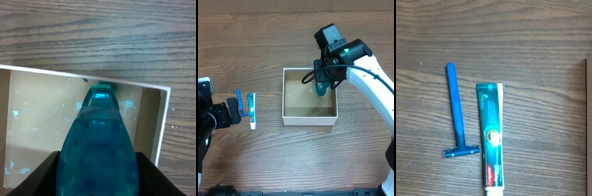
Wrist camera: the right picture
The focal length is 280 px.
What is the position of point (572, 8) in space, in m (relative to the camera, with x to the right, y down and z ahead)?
(0.113, -0.130, 0.405)

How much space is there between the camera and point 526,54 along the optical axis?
370 millimetres

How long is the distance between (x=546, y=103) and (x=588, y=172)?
9.6 centimetres

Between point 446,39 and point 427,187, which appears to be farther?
point 446,39

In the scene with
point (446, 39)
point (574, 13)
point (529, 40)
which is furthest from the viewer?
point (574, 13)

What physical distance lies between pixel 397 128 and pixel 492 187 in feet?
0.415

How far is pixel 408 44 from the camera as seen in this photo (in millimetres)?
339

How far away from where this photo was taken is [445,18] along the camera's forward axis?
35.9 cm

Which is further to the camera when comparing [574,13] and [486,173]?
[574,13]

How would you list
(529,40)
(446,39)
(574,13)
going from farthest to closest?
(574,13)
(529,40)
(446,39)

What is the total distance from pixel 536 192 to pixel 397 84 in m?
0.209

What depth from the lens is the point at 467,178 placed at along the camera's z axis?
1.027 ft

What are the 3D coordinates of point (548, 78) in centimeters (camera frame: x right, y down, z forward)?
(7.1, -2.5, 36.8)

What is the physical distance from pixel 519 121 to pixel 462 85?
3.29 inches

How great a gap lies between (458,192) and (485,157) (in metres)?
0.049

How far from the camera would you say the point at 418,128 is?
1.035ft

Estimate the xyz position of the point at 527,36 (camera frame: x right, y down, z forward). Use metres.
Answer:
(0.045, -0.084, 0.378)

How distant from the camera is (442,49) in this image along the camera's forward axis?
0.347 meters

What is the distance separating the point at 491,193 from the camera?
30.0cm

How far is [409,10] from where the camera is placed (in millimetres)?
351

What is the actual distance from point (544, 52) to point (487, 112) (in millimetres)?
121

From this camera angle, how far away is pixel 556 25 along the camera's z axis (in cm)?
39.2

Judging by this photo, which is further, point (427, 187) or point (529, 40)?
point (529, 40)
